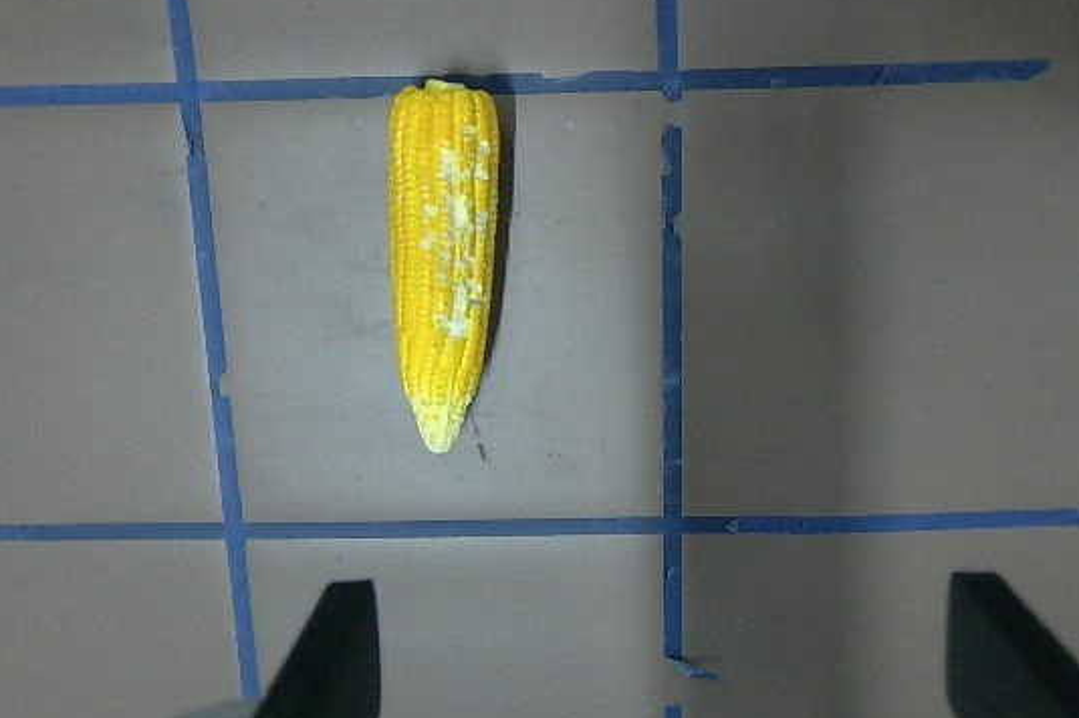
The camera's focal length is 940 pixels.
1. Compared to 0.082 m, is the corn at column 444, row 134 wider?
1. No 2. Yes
1
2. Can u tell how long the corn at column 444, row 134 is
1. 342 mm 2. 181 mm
2
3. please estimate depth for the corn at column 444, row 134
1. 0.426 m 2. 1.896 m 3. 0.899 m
1
